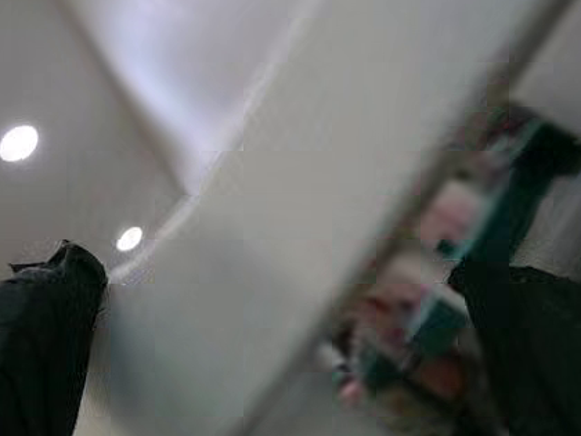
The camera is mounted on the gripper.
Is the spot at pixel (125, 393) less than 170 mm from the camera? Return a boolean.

True

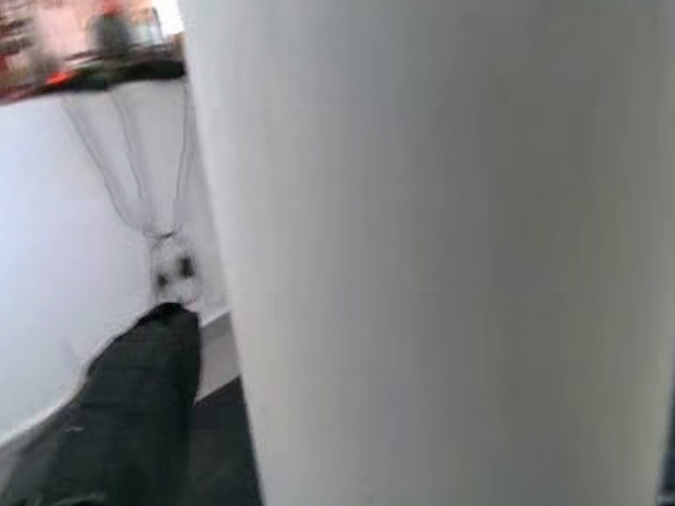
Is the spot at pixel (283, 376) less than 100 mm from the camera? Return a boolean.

True

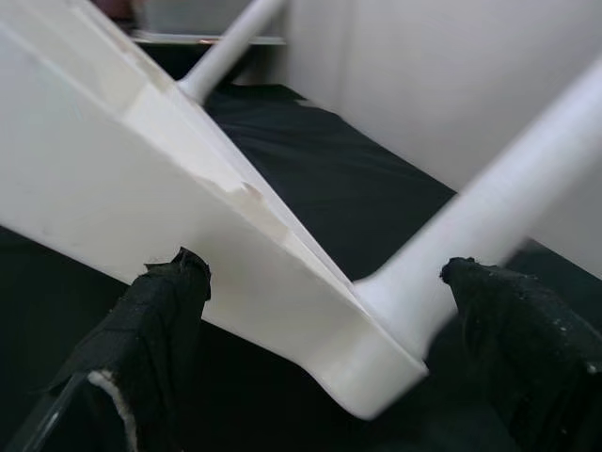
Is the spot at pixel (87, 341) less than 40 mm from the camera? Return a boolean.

False

